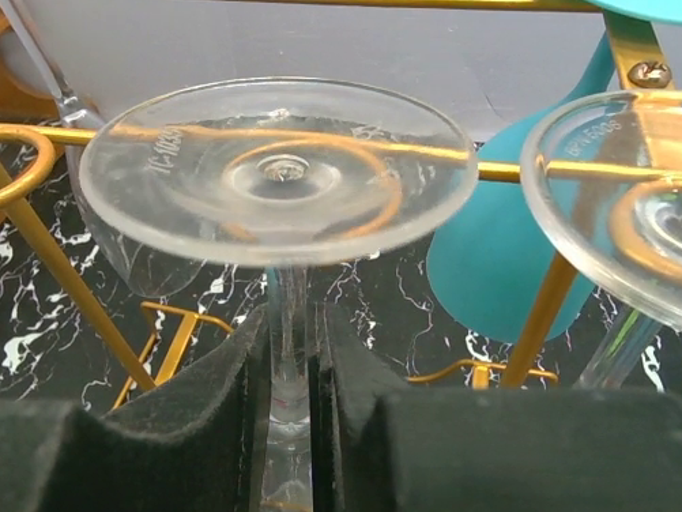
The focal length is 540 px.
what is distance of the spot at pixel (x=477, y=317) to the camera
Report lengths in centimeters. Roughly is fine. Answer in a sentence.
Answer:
Looking through the camera, the spot at pixel (x=477, y=317) is about 26cm away.
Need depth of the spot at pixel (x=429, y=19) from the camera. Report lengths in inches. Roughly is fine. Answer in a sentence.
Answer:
The camera is separated from the spot at pixel (x=429, y=19) by 23in.
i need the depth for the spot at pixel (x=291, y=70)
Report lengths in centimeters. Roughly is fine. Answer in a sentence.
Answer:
Looking through the camera, the spot at pixel (x=291, y=70) is about 64cm away.
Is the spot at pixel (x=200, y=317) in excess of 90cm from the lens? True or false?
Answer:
False
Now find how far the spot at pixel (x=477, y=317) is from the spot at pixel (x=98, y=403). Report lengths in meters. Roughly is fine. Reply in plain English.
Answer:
Straight-line distance, the spot at pixel (x=98, y=403) to the spot at pixel (x=477, y=317): 0.33m.
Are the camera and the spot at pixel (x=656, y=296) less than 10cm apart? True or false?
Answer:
True
